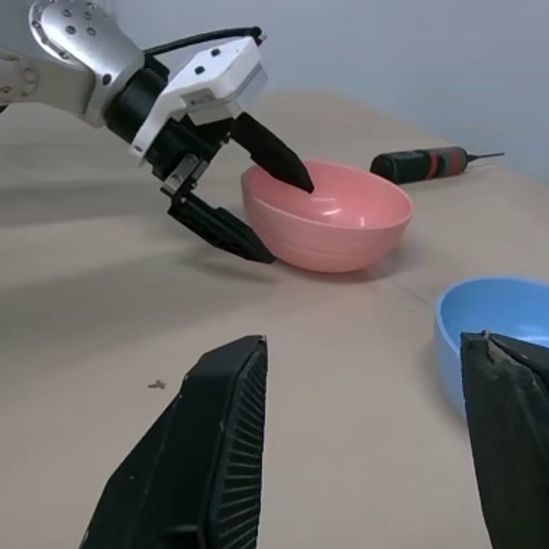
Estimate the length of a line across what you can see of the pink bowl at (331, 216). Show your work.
Physical span ≈ 12.0 cm
Edge pixels: (246, 216), (410, 216)
Span in pixels = 410 - 246 = 164 px
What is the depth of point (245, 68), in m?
0.328
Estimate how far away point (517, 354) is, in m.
0.081
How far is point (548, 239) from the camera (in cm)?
56.6
